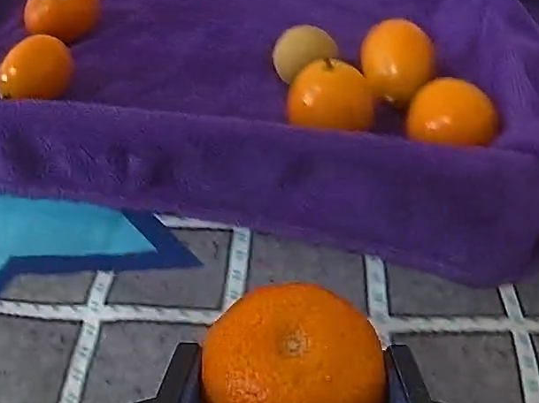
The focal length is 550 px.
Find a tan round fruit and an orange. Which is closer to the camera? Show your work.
Tan round fruit: pixel (299, 48), depth ≈ 21.7 cm
Orange: pixel (294, 370), depth ≈ 10.0 cm
Depths: 10.0 < 21.7
Answer: orange
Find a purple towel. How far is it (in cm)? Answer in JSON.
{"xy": [172, 119], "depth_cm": 16.2}
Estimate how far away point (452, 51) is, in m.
0.253
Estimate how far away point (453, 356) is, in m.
0.145
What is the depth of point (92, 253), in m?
0.172
